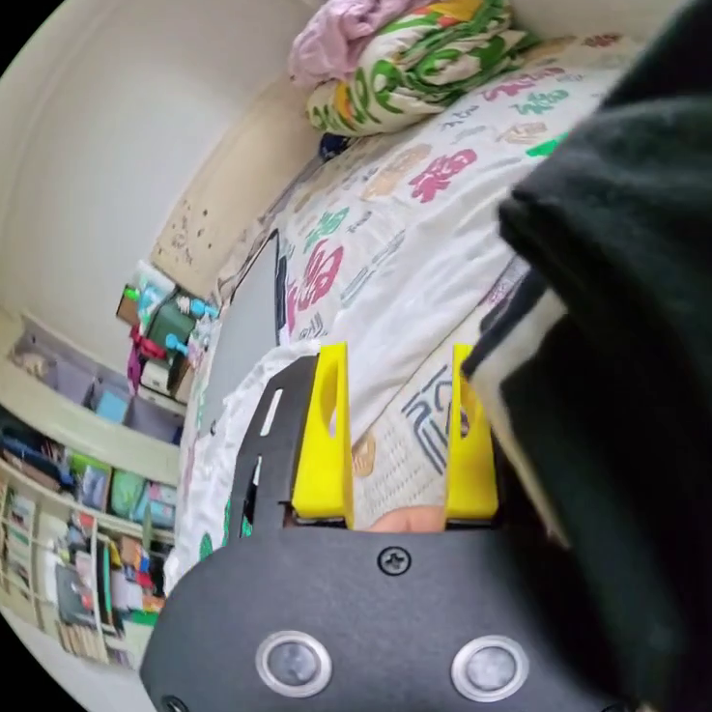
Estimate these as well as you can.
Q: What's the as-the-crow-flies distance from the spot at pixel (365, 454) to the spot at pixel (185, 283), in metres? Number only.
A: 2.939
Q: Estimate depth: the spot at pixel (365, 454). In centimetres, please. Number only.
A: 34.6
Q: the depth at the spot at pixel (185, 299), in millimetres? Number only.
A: 2500
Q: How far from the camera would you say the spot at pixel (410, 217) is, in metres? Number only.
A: 0.526
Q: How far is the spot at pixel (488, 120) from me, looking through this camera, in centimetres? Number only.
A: 50.6
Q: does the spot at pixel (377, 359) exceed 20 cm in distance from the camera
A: Yes.
